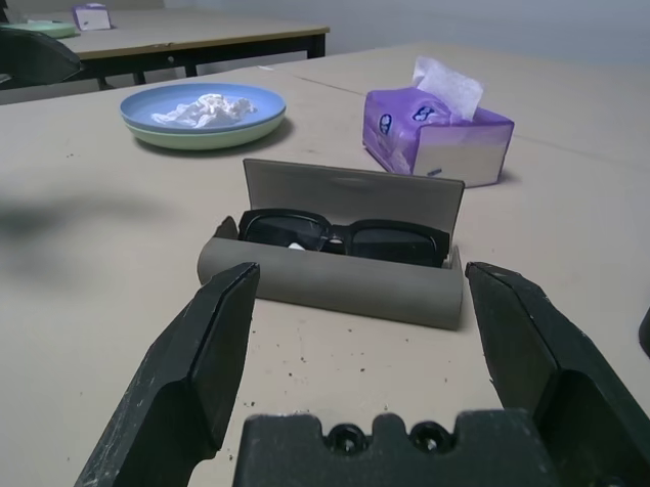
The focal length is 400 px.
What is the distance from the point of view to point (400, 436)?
0.060 m

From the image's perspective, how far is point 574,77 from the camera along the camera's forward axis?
83.1 cm

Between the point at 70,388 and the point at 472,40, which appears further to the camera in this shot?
the point at 472,40

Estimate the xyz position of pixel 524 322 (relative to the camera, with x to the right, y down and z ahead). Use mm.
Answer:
(45, 18, 91)

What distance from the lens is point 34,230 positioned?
0.956 ft

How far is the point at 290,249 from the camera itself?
0.783ft

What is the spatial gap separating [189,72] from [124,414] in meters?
1.353

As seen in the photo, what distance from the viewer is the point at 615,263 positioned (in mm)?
281

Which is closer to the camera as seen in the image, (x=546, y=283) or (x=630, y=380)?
(x=630, y=380)

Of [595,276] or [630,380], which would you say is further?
[595,276]

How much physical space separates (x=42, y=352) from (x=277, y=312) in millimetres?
120

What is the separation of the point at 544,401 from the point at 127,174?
0.389 metres

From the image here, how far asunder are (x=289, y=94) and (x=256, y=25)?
107.0cm

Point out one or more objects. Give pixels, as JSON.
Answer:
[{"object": "glasses case", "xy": [336, 285]}]

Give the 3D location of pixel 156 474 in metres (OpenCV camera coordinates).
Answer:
(-0.030, 0.041, 0.070)

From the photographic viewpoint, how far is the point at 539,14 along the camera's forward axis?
1349 mm

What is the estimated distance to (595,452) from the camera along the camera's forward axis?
2.80 inches

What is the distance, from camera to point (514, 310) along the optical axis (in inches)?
3.79
